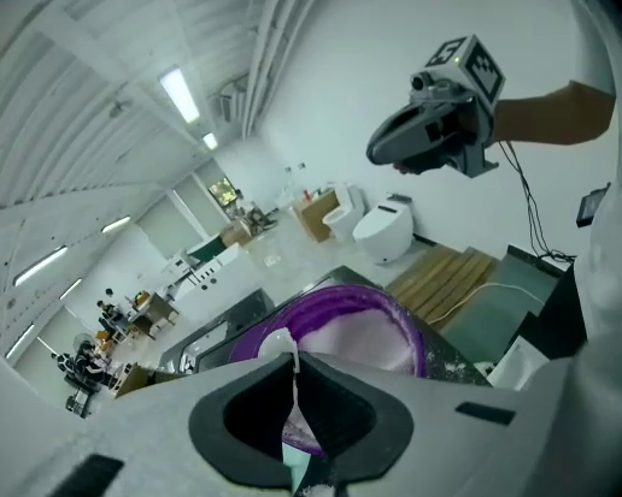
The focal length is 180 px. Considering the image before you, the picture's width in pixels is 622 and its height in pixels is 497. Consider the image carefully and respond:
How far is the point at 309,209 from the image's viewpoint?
2.719 metres

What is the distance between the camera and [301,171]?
12.509ft

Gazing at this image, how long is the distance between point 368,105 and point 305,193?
167.0 cm

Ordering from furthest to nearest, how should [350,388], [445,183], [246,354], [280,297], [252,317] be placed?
[280,297] → [445,183] → [252,317] → [246,354] → [350,388]

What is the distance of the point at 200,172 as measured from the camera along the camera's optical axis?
14.368 feet

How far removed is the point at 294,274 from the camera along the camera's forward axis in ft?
8.499

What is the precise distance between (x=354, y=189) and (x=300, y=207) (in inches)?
34.42

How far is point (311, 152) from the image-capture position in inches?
116.11

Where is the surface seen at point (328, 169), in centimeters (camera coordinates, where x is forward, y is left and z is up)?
(285.1, -29.5, 128.1)

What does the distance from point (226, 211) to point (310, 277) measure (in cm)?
387.9

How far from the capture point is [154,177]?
3184 millimetres

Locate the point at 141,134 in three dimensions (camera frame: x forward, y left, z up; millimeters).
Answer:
(1665, 2234, 1643)

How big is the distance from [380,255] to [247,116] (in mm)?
3529

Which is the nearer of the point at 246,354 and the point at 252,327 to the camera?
the point at 246,354

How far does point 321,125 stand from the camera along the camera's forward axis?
89.50 inches

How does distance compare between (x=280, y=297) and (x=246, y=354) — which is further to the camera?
(x=280, y=297)

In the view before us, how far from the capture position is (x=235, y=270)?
2689mm

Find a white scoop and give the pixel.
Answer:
(276, 341)
